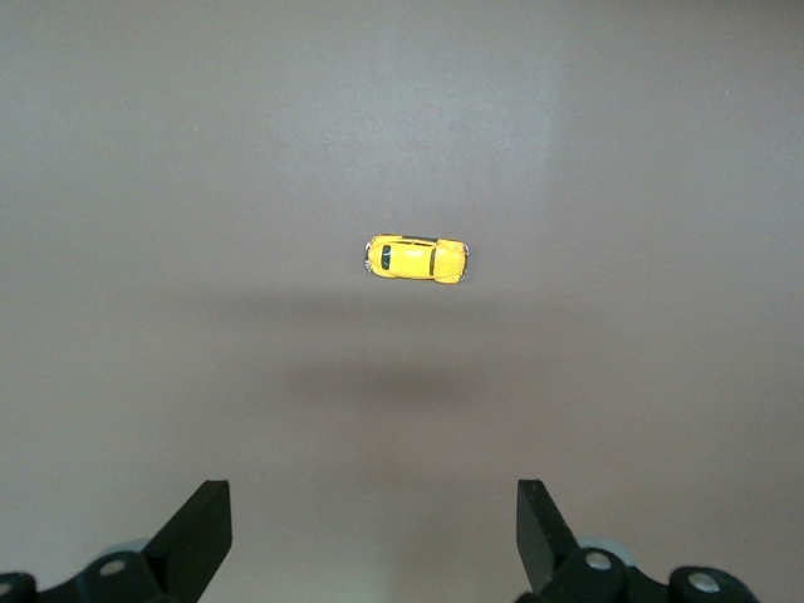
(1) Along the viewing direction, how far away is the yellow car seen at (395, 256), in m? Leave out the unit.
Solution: 0.517
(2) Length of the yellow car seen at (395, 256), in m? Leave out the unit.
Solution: 0.109
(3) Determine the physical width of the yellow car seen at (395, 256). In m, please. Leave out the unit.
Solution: 0.045
